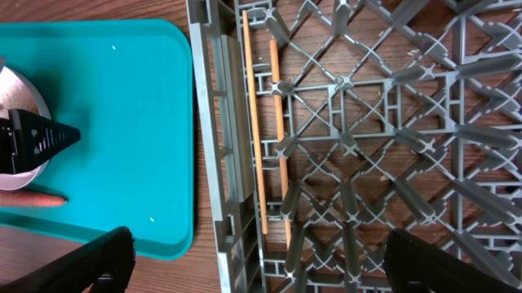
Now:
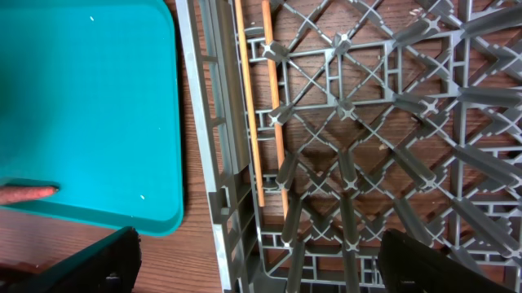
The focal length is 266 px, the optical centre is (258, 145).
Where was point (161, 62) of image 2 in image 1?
[173, 91]
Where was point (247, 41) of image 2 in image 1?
[254, 75]
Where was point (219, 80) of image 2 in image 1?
[228, 112]
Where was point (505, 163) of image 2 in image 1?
[502, 200]
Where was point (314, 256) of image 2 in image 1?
[316, 286]
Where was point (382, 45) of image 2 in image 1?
[382, 83]
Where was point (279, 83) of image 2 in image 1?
[284, 115]
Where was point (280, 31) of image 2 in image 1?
[286, 66]
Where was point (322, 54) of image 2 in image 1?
[325, 89]
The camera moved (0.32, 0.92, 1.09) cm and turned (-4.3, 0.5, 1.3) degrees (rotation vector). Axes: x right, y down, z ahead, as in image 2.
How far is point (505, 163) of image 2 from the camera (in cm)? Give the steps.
In image 1: (502, 200)
Lens distortion: small
With the camera's turn undone = (502, 200) rotated by (4.3, -0.5, -1.3) degrees = (496, 174)
Parallax in y = 174 - 163 = 11 px
Pixels from centre = 174 - 145 = 29 px
Depth = (focal length · move down - pixels from centre · move ahead) / parallax = (266 · 0.92 - 29 · 1.09) / 11 = (244.72 - 31.61) / 11 = 213.11 / 11 = 19.4 cm
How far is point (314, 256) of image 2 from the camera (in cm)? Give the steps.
In image 1: (316, 286)
Lens distortion: small
With the camera's turn undone = (316, 286) rotated by (4.3, -0.5, -1.3) degrees = (314, 260)
Parallax in y = 260 - 256 = 4 px, too small to triangulate
Estimated depth ≈ 30.2 cm
